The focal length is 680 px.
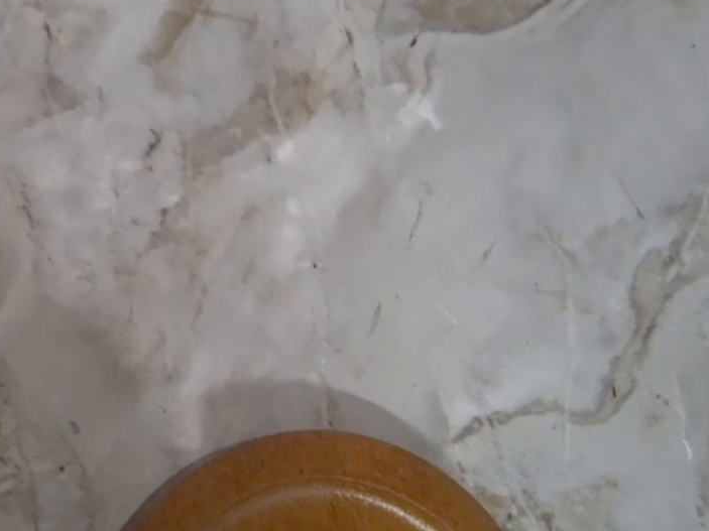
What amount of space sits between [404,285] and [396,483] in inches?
1.93

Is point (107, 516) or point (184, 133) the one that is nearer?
point (107, 516)

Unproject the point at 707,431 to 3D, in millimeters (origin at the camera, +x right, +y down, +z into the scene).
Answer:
(86, 43, 216)

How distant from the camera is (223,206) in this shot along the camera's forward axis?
0.168 meters

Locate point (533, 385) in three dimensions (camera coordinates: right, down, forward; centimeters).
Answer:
(4.2, 3.0, 19.5)

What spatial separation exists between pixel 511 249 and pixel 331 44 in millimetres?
68

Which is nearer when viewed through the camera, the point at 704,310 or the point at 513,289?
the point at 513,289

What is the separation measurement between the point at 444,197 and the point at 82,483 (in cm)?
11.7

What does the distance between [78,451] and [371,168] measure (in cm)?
10.1

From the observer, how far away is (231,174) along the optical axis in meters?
0.171

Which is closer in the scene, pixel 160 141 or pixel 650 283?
pixel 160 141

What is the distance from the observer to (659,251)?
0.228m

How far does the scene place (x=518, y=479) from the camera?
0.606 feet

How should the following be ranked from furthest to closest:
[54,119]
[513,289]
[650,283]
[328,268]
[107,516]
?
[650,283] > [513,289] > [328,268] > [54,119] > [107,516]

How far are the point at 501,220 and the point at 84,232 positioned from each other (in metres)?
0.111

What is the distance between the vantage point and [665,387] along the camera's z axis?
8.43 inches

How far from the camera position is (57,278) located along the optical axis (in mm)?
142

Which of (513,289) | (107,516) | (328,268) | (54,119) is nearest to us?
(107,516)

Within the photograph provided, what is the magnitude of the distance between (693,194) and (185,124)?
0.483 ft

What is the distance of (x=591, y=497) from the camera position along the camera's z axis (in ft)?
0.633

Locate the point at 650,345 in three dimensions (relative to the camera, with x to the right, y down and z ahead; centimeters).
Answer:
(7.2, 2.2, 21.6)

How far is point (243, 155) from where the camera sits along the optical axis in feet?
0.572

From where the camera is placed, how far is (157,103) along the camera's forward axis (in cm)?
16.7
